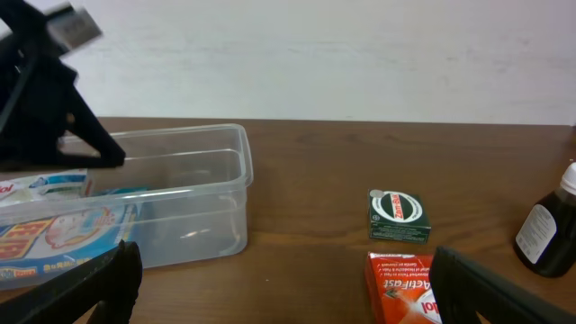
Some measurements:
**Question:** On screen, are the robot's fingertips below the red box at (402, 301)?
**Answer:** No.

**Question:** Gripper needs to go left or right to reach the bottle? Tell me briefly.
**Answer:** Right, that's it.

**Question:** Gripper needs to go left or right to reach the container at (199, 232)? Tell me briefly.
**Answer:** Left, that's it.

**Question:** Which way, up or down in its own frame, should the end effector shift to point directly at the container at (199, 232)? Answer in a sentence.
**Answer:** Move down.

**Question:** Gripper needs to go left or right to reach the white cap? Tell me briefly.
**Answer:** Right, that's it.

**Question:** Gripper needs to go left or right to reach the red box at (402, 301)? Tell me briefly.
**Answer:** Right, that's it.

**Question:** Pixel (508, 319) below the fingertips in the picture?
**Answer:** Yes.

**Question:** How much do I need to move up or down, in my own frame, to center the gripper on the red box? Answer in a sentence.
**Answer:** Offset is 0.121m down.

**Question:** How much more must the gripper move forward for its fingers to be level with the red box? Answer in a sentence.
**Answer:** It's 0.088m.

